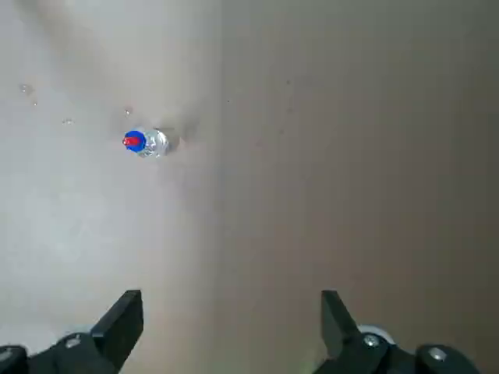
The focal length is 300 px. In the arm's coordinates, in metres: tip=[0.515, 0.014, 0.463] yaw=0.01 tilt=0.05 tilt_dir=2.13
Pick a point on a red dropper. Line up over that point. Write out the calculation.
Red dropper: at (129, 140)
Going straight down, the gripper lands at: (252, 198)
Offset right in the image ~ -0.202 m
Offset up in the image ~ 0.109 m
Image right, in the arm's axes = (cos(yaw), sin(yaw)) = (cos(0.01), sin(0.01)) = (1.000, 0.010)
Image up, in the arm's axes = (-sin(yaw), cos(yaw)) = (-0.010, 1.000)
Move = offset right * image right + offset up * image up = -0.202 * (1.000, 0.010) + 0.109 * (-0.010, 1.000) = (-0.203, 0.107) m
Goal = tip + move = (0.515, 0.014) + (-0.203, 0.107) = (0.312, 0.121) m
Distance to move = sqrt((-0.203)**2 + 0.107**2) = 0.229 m
Already lined up (within 0.02 m)? 0.229 >= 0.02, so no
